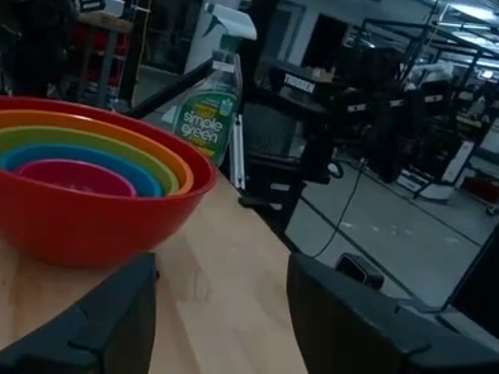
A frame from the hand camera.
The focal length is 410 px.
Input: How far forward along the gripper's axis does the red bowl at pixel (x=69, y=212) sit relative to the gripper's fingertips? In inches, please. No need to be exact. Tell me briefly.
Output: Estimated 7 in.
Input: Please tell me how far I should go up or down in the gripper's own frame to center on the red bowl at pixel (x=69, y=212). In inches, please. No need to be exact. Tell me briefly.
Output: The gripper should go 2 in down.
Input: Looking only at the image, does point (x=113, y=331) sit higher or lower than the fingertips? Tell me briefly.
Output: Point (x=113, y=331) is lower in the image.
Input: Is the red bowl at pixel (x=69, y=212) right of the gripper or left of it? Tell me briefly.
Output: Looks like left.
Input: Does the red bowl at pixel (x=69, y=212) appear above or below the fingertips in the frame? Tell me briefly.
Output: In the frame, the red bowl at pixel (x=69, y=212) is above the fingertips.
